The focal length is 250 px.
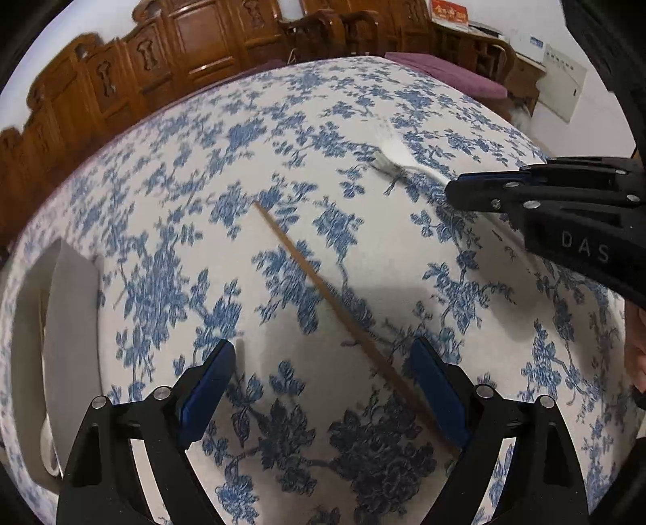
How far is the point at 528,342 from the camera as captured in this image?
0.109m

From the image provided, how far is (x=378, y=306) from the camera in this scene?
13.1 cm

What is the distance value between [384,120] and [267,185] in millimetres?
152

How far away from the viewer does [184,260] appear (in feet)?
0.518

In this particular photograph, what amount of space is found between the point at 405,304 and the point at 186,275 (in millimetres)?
140

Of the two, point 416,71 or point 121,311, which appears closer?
point 121,311

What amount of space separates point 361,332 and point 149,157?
1.130 feet

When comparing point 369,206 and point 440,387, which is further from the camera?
point 369,206

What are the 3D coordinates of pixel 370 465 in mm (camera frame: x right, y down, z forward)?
(23, 91, 92)

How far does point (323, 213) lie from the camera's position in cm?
16.5

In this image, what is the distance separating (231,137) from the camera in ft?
0.774

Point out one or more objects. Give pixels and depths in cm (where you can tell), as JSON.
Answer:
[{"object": "chopstick", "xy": [347, 323], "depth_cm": 12.8}, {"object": "tray", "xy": [73, 343]}]

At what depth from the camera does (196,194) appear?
0.629 ft

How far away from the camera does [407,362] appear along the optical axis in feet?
0.378

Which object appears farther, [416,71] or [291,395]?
[416,71]

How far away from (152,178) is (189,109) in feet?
0.700

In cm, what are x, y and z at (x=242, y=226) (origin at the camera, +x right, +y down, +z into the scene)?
(-5.6, -3.4, 16.7)

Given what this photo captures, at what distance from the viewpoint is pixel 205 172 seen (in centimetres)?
20.7
